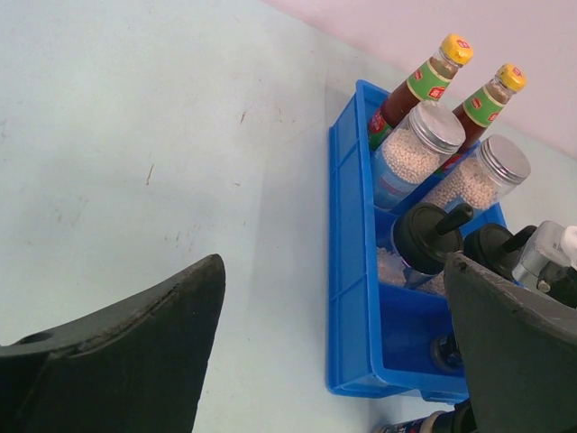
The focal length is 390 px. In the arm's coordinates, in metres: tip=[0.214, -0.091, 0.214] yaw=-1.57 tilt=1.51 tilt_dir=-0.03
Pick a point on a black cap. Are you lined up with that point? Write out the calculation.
Black cap: pixel (427, 238)
Going straight down, the gripper lands at: (207, 379)
Gap right in the image ~ 0.139 m
Gap up in the image ~ 0.106 m
Image right, in the arm's axes = (cos(yaw), sin(yaw)) = (cos(-1.57), sin(-1.57)) = (0.001, -1.000)
Image up, in the arm's axes = (-sin(yaw), cos(yaw)) = (1.000, 0.001)
Move = gap right * image right + gap up * image up = 0.139 * (0.001, -1.000) + 0.106 * (1.000, 0.001) = (0.106, -0.139) m
Goal = tip + move = (0.214, -0.091) + (0.106, -0.139) = (0.320, -0.230) m
Distance to move = sqrt(0.106**2 + (-0.139)**2) = 0.175 m
Lined up (within 0.02 m)? 0.175 >= 0.02, so no
